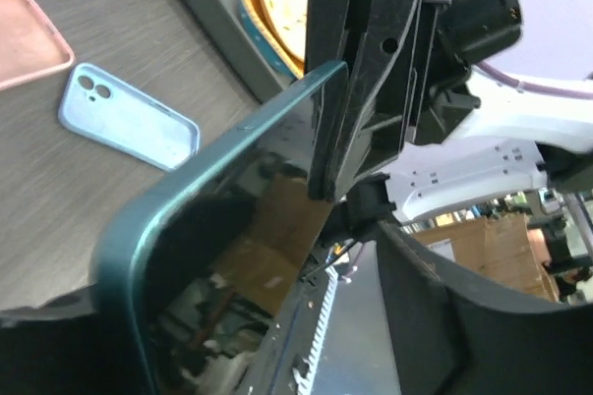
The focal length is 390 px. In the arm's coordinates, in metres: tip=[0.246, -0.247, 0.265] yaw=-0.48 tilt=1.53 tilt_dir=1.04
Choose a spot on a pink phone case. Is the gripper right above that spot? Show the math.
Pink phone case: pixel (29, 48)
Where the gripper would land: (30, 333)
Offset right in the picture: about -0.093 m
Offset up in the picture: about 0.228 m
Picture right, in the arm's axes = (cos(yaw), sin(yaw)) = (cos(-0.48), sin(-0.48)) = (0.887, -0.462)
Picture up, in the arm's axes = (-sin(yaw), cos(yaw)) = (0.462, 0.887)
Move = offset right * picture right + offset up * picture up = -0.093 * (0.887, -0.462) + 0.228 * (0.462, 0.887) = (0.023, 0.245) m
Goal = tip + move = (0.246, -0.247) + (0.023, 0.245) = (0.269, -0.002) m
Distance to move = sqrt(0.023^2 + 0.245^2) = 0.246 m
Lined up (within 0.02 m)? 0.246 >= 0.02, so no
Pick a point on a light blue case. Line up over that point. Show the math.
Light blue case: pixel (103, 107)
Where the gripper would land: (30, 333)
Offset right in the picture: about -0.017 m, after correcting for the viewing angle (in raw pixels, the point is right of the landing spot)
Offset up in the picture: about 0.214 m
Picture right, in the arm's axes = (cos(yaw), sin(yaw)) = (cos(-0.48), sin(-0.48)) = (0.887, -0.462)
Picture up, in the arm's axes = (-sin(yaw), cos(yaw)) = (0.462, 0.887)
Move = offset right * picture right + offset up * picture up = -0.017 * (0.887, -0.462) + 0.214 * (0.462, 0.887) = (0.084, 0.198) m
Goal = tip + move = (0.246, -0.247) + (0.084, 0.198) = (0.330, -0.049) m
Distance to move = sqrt(0.084^2 + 0.198^2) = 0.215 m
Lined up to begin with (within 0.02 m)? 0.215 >= 0.02, so no
